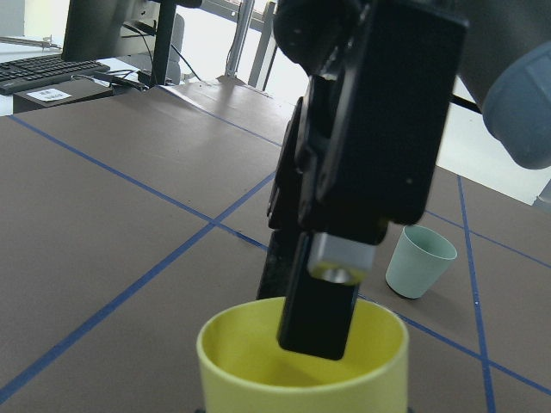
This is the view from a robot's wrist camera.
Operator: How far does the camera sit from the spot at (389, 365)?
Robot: I'd say 0.121 m.
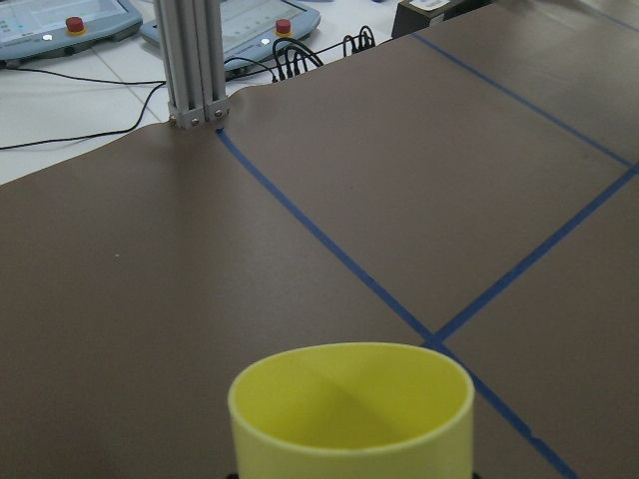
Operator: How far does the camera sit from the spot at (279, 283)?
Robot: I'd say 0.437 m.
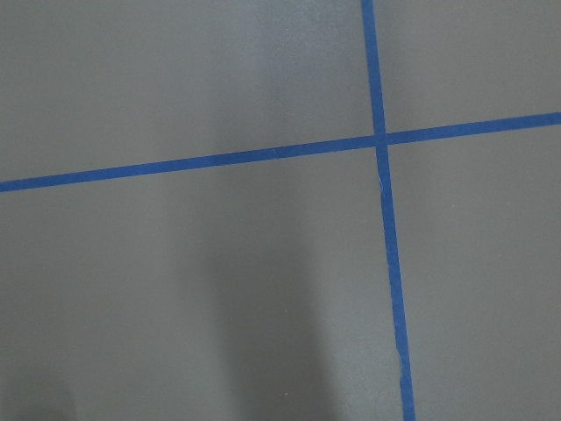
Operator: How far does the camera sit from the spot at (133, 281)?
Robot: I'd say 0.380 m.
